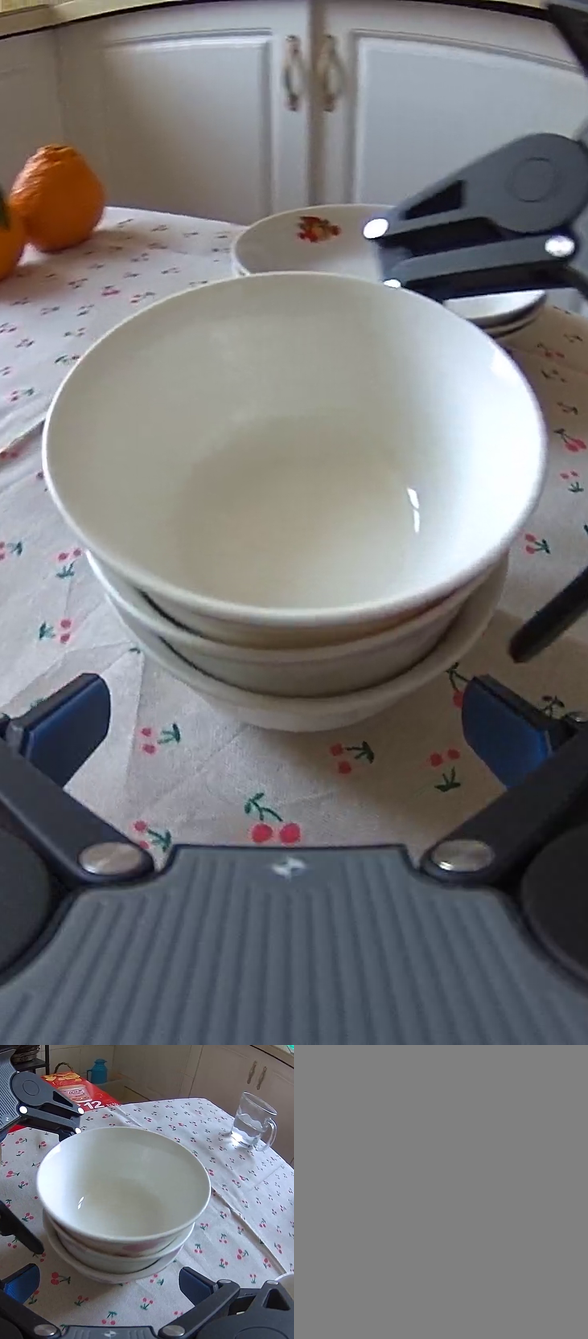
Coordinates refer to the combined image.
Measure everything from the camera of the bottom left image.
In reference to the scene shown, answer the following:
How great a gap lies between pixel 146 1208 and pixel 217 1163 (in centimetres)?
21.5

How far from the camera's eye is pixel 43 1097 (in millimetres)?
171

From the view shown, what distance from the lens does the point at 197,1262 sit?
21.3 cm

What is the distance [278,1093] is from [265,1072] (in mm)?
123

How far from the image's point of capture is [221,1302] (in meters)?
0.07

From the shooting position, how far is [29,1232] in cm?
14.3

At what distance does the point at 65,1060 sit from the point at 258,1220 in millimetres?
1767

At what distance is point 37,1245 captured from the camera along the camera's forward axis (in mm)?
148

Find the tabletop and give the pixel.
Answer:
(249, 1227)

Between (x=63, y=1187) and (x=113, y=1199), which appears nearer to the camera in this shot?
(x=63, y=1187)

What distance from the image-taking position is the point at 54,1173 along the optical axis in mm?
142

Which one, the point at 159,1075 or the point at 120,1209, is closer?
the point at 120,1209

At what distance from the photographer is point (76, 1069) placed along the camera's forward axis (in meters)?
1.54

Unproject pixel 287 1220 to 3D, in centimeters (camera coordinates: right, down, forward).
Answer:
(23.6, 3.8, 30.3)

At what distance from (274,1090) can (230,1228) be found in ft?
3.39

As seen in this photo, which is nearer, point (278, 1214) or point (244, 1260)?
point (244, 1260)

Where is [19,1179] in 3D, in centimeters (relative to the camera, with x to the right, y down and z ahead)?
(-15.2, -1.9, 23.2)

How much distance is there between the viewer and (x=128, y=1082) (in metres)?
1.70
